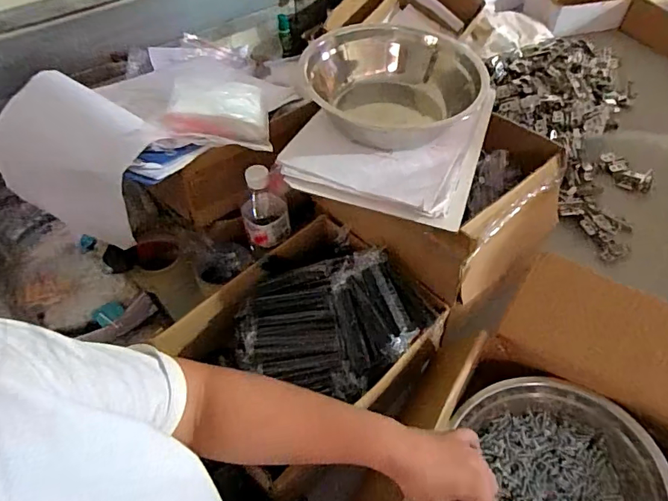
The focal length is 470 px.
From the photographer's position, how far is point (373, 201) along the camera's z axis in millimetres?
569

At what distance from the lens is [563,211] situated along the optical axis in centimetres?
87.0

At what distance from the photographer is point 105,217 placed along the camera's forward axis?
632mm

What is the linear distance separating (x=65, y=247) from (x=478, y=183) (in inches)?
27.26

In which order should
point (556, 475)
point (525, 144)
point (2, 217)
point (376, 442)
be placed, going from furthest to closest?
1. point (2, 217)
2. point (525, 144)
3. point (556, 475)
4. point (376, 442)

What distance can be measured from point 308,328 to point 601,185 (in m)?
0.688

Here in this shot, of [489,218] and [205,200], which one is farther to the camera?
[205,200]

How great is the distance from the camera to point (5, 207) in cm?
80.7

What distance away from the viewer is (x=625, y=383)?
0.542 metres

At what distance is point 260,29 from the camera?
35.66 inches

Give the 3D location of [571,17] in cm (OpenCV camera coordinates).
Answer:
(66.4, -65.1, 126.0)

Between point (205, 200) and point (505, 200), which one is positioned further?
point (205, 200)

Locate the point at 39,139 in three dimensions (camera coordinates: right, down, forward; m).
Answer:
(-0.373, -0.142, 0.621)

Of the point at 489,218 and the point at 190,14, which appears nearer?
the point at 489,218

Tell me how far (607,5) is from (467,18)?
1.963ft

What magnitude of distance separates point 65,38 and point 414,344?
0.680m

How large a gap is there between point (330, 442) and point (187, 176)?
382mm

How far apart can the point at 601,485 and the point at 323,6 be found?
96.0 centimetres

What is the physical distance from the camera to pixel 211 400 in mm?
429

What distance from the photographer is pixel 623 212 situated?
2.830ft

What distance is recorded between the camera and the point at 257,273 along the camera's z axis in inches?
26.67

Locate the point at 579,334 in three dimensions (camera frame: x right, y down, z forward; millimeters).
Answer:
(307, 105, 563)

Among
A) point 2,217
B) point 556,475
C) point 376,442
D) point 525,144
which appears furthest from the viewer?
point 2,217
